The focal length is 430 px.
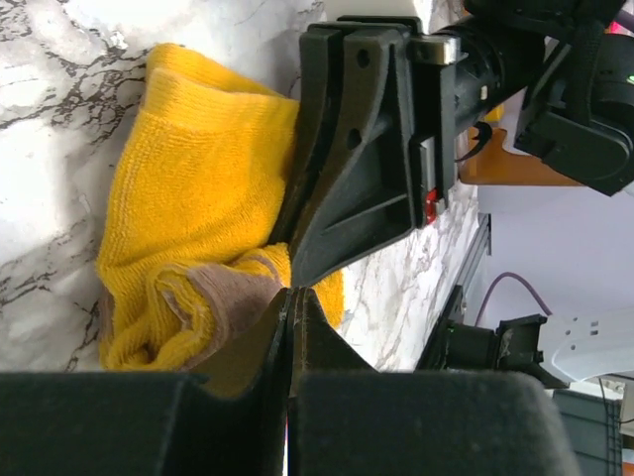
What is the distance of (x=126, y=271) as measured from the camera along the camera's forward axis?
14.6 cm

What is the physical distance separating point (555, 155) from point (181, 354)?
0.735 feet

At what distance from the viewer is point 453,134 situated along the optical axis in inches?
8.11

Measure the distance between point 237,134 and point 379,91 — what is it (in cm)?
6.2

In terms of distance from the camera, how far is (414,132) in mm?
204

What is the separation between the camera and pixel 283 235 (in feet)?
0.679

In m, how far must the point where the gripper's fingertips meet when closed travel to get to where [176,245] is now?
0.050

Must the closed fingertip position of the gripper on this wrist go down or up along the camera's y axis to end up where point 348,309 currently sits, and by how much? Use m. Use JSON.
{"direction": "down", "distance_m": 0.035}

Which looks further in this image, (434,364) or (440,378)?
(434,364)

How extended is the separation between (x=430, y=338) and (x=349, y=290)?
26.4 centimetres

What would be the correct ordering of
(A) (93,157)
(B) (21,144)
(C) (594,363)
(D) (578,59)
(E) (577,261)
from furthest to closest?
(E) (577,261)
(C) (594,363)
(D) (578,59)
(A) (93,157)
(B) (21,144)

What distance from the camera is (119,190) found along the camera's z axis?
13.9cm

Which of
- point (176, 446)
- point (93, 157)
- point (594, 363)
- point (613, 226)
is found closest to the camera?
point (176, 446)

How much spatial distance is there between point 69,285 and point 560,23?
0.251 metres

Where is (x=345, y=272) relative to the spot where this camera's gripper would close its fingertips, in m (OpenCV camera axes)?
(0.029, 0.005, 0.175)

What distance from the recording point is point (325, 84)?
19.8 centimetres

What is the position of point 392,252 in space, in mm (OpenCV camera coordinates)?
(72, 14, 407)

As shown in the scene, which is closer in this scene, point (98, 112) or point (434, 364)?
point (98, 112)

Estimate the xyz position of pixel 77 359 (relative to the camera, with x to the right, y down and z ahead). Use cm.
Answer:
(-8.4, 4.3, 14.9)

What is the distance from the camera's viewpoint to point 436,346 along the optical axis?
54.3 centimetres

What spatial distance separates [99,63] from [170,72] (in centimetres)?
3.3

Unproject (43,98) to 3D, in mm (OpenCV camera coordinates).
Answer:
(-85, -43, 133)

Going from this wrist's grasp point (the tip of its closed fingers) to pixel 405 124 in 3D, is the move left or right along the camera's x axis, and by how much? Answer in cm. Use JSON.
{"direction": "right", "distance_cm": 4.9}

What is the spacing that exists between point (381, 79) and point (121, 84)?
3.96 inches

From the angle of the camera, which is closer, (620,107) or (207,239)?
(207,239)

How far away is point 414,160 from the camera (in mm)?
205

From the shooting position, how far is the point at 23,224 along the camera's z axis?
130 millimetres
